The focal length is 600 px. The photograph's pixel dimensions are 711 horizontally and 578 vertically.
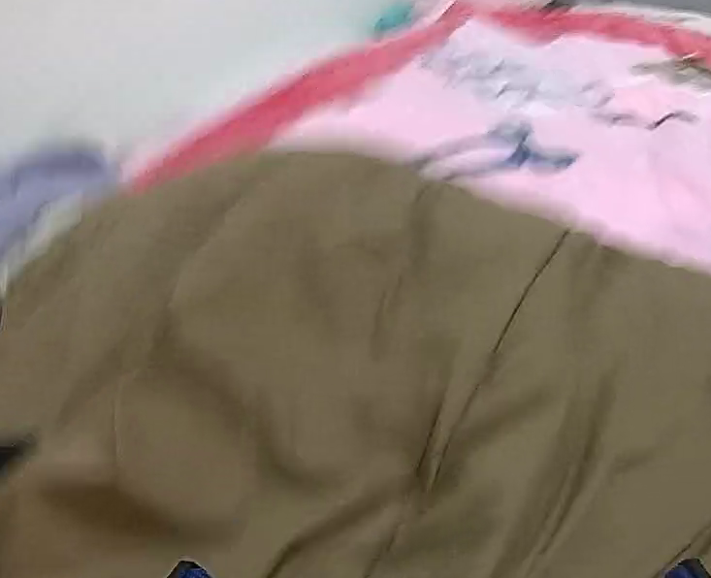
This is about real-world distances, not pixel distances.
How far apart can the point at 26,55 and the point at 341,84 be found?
53.6 cm

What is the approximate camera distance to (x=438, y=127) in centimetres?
77.1

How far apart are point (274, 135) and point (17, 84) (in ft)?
1.475

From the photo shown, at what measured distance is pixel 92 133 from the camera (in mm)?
976

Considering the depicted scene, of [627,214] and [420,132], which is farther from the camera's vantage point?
[420,132]

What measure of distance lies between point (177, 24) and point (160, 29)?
0.043 m

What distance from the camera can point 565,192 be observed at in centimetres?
58.6

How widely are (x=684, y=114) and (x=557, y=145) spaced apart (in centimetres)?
26.0

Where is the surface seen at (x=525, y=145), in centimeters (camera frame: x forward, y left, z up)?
(69.5, -19.8, 17.8)

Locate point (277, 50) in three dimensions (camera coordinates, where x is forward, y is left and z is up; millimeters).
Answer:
(1329, 191, 563)

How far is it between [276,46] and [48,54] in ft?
1.925

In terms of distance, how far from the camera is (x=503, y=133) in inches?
28.96

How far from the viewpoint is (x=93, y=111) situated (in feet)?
3.165

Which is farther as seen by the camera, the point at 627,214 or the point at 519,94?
the point at 519,94

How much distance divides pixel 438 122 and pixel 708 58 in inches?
26.99

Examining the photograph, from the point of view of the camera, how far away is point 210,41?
1.155 metres

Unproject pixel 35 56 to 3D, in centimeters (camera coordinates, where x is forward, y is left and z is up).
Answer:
(83.5, 52.5, 40.2)

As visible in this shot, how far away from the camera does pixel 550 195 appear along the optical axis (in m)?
0.582

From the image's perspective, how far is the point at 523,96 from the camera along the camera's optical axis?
0.855 metres

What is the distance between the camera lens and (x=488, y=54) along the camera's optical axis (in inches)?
42.53
